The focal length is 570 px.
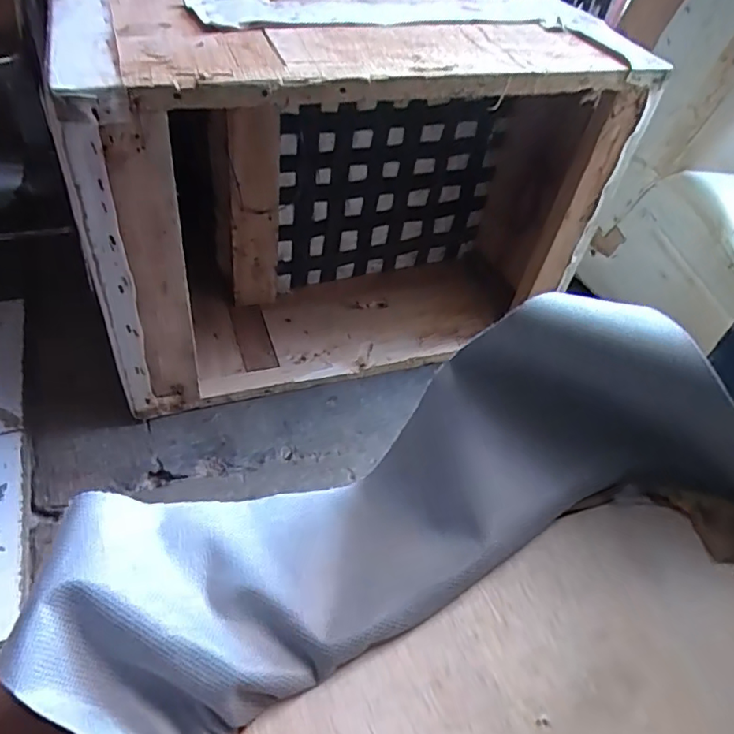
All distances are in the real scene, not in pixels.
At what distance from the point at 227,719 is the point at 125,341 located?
1.755ft

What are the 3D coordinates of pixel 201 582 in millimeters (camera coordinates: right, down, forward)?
(-96, 123, 330)

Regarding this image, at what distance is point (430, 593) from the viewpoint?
32.5 centimetres

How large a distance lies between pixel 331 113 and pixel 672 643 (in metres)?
0.779

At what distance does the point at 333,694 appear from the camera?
0.313 metres

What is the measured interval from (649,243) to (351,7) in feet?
2.193

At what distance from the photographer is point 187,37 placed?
61.5 centimetres

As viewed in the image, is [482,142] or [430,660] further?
[482,142]

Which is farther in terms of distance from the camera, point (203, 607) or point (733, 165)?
point (733, 165)

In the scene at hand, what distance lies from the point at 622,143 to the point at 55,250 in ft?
2.928

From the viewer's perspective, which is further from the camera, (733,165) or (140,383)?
(733,165)

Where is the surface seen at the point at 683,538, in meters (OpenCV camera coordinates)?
(0.178, 0.096, 0.338)

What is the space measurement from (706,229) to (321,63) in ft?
2.345

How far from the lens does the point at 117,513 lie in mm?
337

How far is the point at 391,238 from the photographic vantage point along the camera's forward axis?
108.4 centimetres

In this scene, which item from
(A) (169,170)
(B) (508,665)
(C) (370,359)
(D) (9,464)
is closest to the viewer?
(B) (508,665)

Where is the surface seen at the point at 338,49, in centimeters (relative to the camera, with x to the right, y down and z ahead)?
(-3.3, -36.5, 63.5)

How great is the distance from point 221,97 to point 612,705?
57.0 centimetres

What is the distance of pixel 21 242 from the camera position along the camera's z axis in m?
0.905

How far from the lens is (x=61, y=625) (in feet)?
0.944

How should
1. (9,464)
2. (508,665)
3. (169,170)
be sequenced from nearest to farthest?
(508,665)
(169,170)
(9,464)

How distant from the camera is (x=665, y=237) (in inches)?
40.55

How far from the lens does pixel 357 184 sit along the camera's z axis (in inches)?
37.70
